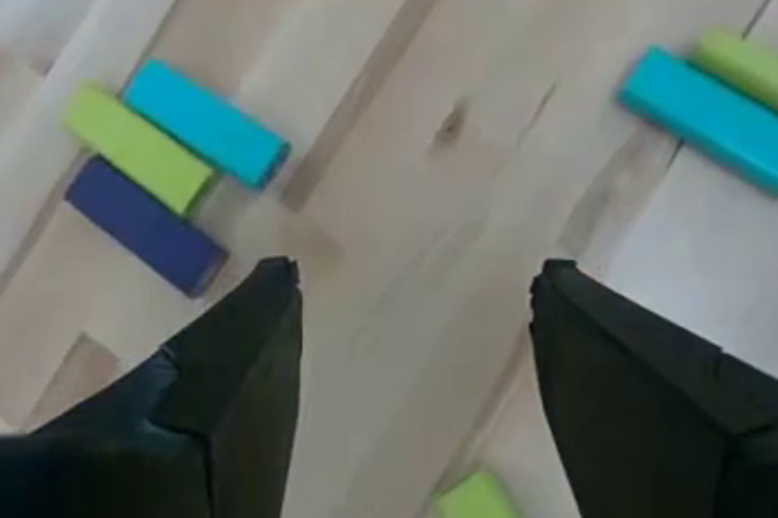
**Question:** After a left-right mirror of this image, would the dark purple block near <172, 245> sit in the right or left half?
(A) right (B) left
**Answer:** A

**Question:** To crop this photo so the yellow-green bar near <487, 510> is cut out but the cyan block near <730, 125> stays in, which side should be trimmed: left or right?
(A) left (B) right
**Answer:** A

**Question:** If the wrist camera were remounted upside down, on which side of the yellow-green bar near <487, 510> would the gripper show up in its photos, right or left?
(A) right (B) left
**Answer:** A

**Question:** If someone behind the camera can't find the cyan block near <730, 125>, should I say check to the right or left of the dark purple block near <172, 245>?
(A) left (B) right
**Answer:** B

